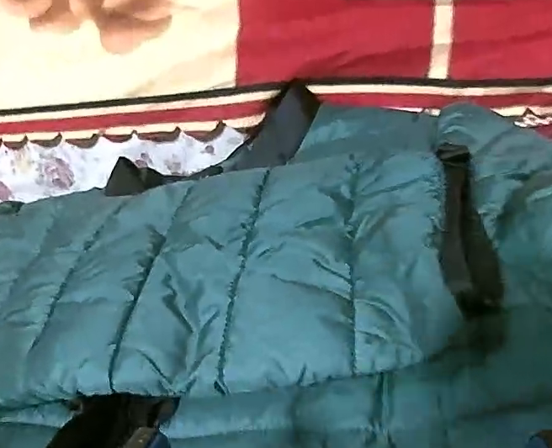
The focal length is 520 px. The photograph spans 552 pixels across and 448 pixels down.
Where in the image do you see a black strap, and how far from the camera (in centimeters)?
[469,225], 20.5 centimeters

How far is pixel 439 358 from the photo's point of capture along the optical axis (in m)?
0.176

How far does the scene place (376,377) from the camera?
18.0 cm

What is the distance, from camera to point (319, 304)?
7.86 inches

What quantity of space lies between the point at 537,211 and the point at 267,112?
8.19 inches

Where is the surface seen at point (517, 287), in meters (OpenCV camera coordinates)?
(0.094, 0.023, 0.186)

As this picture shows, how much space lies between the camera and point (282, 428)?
0.173 metres

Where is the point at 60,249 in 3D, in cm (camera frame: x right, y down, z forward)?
(-12.1, 1.1, 27.3)

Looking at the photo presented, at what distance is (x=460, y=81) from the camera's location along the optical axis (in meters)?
0.327

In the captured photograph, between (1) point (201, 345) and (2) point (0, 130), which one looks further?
(2) point (0, 130)

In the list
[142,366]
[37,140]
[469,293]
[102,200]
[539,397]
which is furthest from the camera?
[37,140]

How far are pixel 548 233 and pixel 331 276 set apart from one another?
9.2 centimetres

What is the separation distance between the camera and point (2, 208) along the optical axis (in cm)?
38.9

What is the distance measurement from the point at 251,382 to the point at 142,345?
0.156 feet

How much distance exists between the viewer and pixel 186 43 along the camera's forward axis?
1.195 feet

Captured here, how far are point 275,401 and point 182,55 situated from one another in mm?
273

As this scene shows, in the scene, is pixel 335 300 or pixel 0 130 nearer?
pixel 335 300

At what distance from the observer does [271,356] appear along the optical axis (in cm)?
18.9
